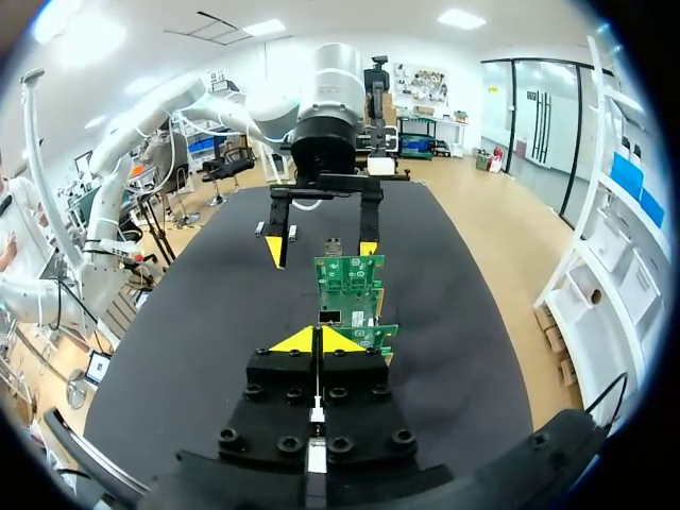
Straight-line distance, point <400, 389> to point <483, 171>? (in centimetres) 393.2 cm
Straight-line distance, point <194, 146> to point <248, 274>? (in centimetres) 450.4 cm
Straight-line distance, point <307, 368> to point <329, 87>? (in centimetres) 31.1 cm
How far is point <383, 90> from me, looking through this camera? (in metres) 1.601 m
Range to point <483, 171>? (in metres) 2.880 m
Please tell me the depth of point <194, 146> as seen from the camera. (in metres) 3.568 m
